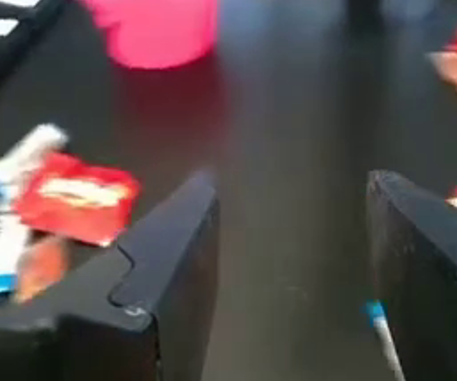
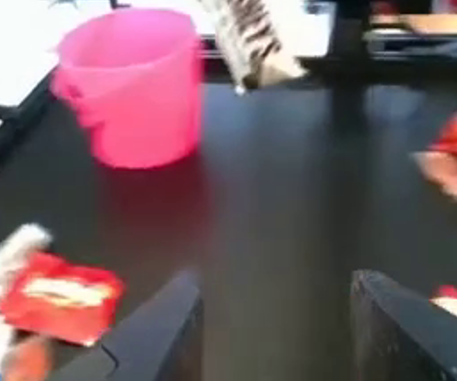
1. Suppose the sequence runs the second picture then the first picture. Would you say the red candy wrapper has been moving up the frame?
yes
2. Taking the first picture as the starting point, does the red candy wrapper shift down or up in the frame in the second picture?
down
